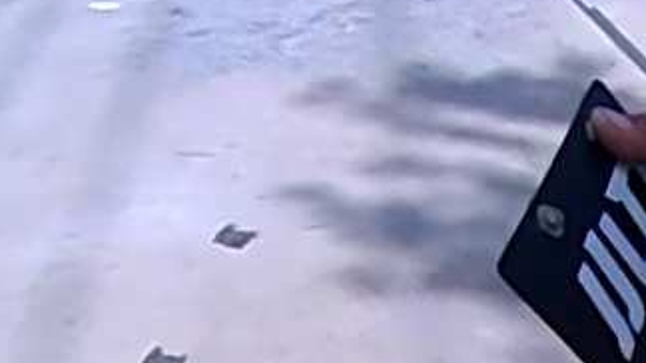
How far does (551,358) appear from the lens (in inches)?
75.87

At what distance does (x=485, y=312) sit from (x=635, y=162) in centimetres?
163.8

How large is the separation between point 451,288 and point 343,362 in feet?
0.869

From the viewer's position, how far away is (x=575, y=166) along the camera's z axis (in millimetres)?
457

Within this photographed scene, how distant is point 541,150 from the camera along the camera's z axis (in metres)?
2.616

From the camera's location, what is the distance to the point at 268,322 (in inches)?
84.90

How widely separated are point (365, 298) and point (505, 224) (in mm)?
376

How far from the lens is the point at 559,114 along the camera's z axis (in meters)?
2.860

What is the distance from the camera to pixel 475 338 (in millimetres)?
2029

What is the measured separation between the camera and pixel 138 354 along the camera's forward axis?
2.094m

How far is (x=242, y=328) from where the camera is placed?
2141mm

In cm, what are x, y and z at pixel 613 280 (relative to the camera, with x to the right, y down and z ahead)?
(11.1, 3.8, 42.9)

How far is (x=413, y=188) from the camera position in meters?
2.501

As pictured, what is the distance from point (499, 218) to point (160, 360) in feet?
2.536

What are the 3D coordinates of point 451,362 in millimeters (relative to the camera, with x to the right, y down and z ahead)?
(228, 320, 1998)

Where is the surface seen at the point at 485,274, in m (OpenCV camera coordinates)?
(0.322, 0.184, 2.234)
